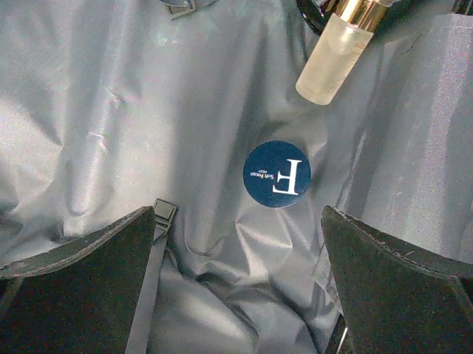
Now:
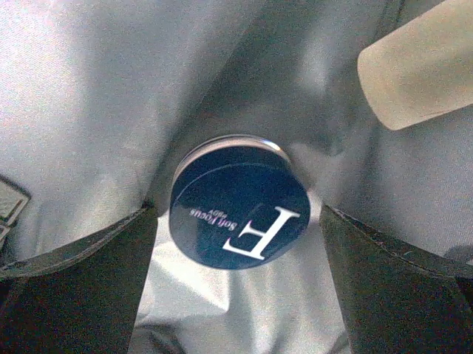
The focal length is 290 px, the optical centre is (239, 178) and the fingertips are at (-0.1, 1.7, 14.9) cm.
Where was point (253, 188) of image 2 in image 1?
[273, 153]
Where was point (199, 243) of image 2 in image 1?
[261, 191]
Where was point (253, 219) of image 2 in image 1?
[279, 169]
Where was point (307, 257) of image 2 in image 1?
[318, 197]
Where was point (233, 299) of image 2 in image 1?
[292, 236]
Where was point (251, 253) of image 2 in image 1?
[289, 191]
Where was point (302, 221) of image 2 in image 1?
[306, 165]
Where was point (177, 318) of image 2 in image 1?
[267, 273]
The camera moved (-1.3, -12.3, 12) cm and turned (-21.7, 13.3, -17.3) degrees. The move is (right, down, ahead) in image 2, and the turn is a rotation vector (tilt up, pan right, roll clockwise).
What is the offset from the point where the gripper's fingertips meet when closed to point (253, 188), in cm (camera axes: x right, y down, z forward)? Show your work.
Same point in image 1: (273, 153)
Lens distortion: small
Without the rotation = (273, 153) rotated by (21.7, -13.3, 17.3) degrees = (230, 37)
Shift in y = 37 - 188 = -151 px
Pixels from centre = 37 - 178 = -141 px
Depth = (focal length * move down - pixels from centre * move ahead) / shift = (290 * (-12.3) - (-141) * 12) / (-151) = (-3567 - (-1692)) / (-151) = -1875 / (-151) = 12.4 cm
Right of the camera = (x - centre x) * depth / focal length = (253 - 239) * 12.4 / 290 = 0.6 cm
Down from the camera = (y - centre y) * depth / focal length = (188 - 178) * 12.4 / 290 = 0.4 cm
Offset = (right, down, depth) - fingertips = (0.6, 0.4, 12.4) - (-0.1, 1.7, 14.9) = (0.7, -1.3, -2.5) cm
If I closed now, would that point be between the fingertips? no
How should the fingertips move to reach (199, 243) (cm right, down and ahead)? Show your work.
Same point in image 1: (261, 191)
Lens distortion: small
Without the rotation = (261, 191) rotated by (21.7, -13.3, 17.3) degrees = (205, 74)
Shift in y = 74 - 243 = -169 px
Pixels from centre = 74 - 178 = -104 px
Depth = (focal length * move down - pixels from centre * move ahead) / shift = (290 * (-12.3) - (-104) * 12) / (-169) = (-3567 - (-1248)) / (-169) = -2319 / (-169) = 13.7 cm
Right of the camera = (x - centre x) * depth / focal length = (199 - 239) * 13.7 / 290 = -1.9 cm
Down from the camera = (y - centre y) * depth / focal length = (243 - 178) * 13.7 / 290 = 3.1 cm
Offset = (right, down, depth) - fingertips = (-1.9, 3.1, 13.7) - (-0.1, 1.7, 14.9) = (-1.8, 1.4, -1.2) cm
If I closed now, would that point be between the fingertips? yes
